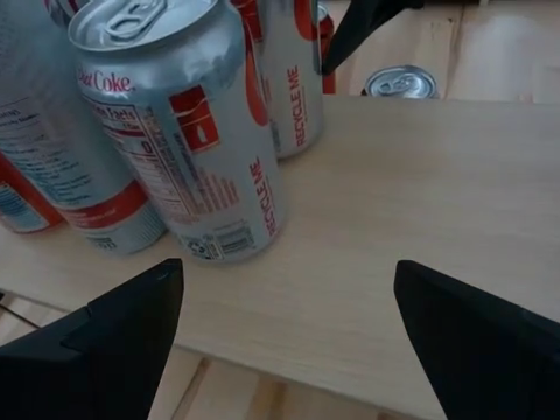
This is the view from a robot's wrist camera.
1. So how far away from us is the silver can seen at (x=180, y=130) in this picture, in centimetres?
about 12.5 centimetres
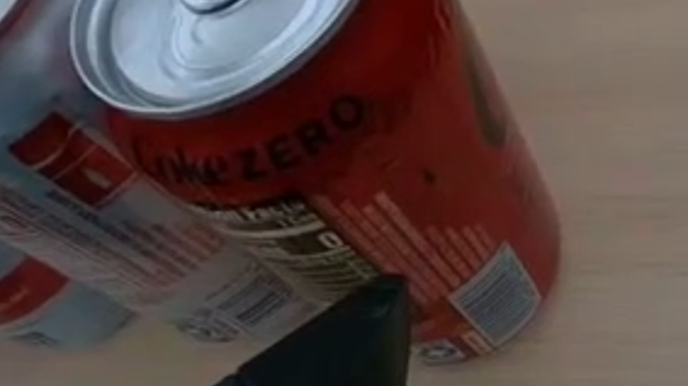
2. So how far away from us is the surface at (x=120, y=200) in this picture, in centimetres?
about 17.1 centimetres
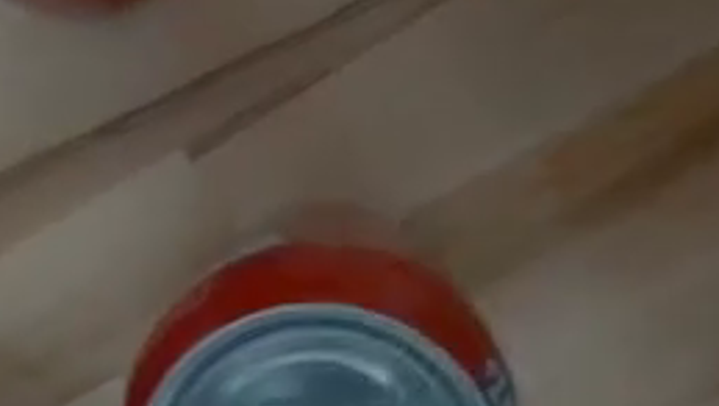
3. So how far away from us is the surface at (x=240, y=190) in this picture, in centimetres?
about 24.8 centimetres
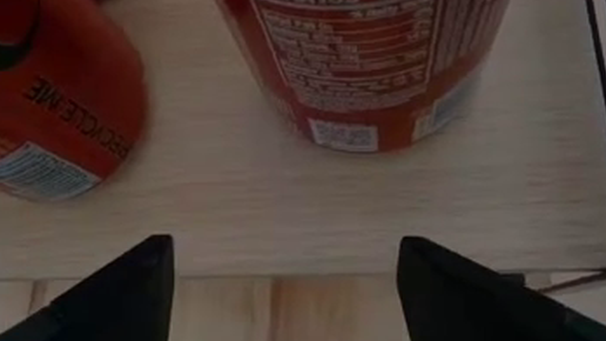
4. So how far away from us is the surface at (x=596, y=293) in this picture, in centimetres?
about 29.0 centimetres
